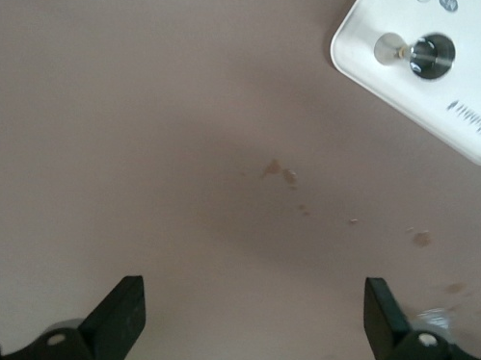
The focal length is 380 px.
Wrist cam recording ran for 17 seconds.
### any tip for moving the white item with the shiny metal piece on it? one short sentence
Keep it level and move slowly so the metal piece doesn't slide or tip.

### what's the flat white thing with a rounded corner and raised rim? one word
tray

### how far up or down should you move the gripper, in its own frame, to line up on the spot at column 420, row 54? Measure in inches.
Up 5.9 in.

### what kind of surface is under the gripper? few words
plain brownish surface with wet spots

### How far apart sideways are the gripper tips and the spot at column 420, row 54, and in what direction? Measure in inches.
Right 6.1 in.

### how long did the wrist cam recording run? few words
17 seconds

